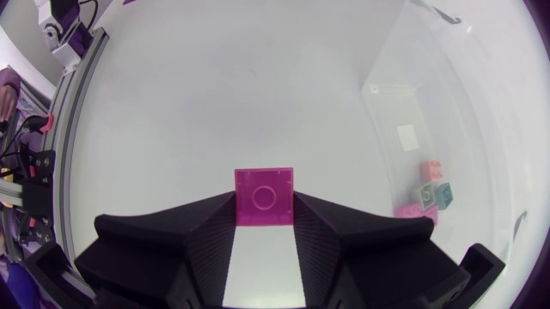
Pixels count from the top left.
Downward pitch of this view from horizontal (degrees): 74°
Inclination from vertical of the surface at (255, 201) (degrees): 78°
